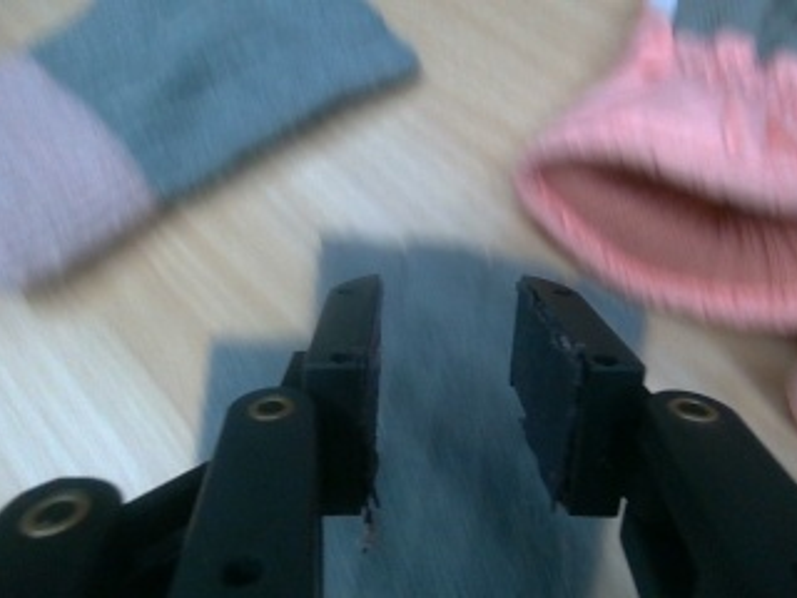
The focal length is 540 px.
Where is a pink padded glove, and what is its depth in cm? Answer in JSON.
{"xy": [721, 180], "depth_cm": 12.0}
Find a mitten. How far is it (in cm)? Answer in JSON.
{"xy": [61, 143], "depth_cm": 16.1}
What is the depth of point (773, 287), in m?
0.14
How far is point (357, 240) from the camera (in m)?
0.17
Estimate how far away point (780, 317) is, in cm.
13.6
